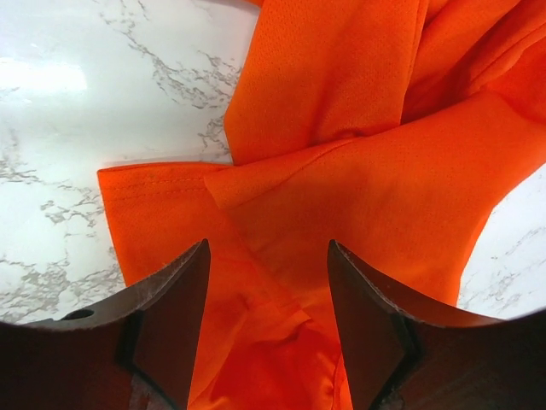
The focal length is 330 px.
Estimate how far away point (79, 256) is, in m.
0.170
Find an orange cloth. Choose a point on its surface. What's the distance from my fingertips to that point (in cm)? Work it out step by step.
Where the fingertips would meet: at (267, 252), depth ≈ 14.9 cm
Orange cloth: at (386, 120), depth ≈ 14.4 cm
Forward = object depth − fingertip depth = 14.4 − 14.9 = -0.5 cm
Right of the fingertips ≈ 5.2 cm
Down from the fingertips ≈ -5.8 cm
Straight-line distance = √(forward² + right² + down²) = √((-0.5)² + 5.2² + (-5.8)²) = 7.8 cm
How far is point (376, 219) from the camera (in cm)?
14.6
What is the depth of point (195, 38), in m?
0.138
